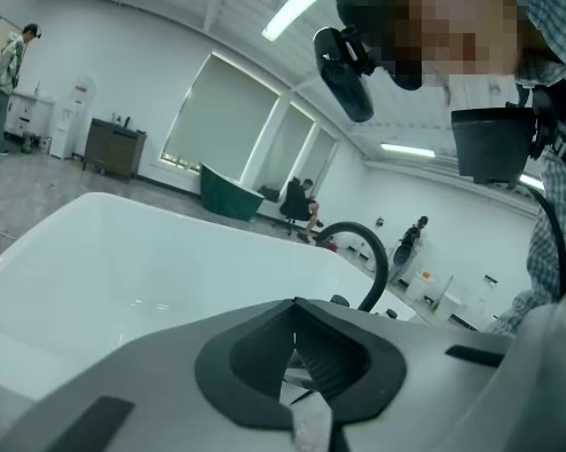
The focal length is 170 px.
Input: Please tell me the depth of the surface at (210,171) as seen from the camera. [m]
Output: About 2.594 m from the camera.
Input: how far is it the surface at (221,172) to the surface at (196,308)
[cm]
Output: Somewhere around 313.5 cm.
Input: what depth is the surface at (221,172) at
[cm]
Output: 342.6 cm, roughly.
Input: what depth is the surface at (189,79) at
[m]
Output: Roughly 2.350 m.
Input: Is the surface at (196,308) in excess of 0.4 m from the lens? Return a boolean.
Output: True
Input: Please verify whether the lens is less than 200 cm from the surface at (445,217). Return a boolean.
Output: False
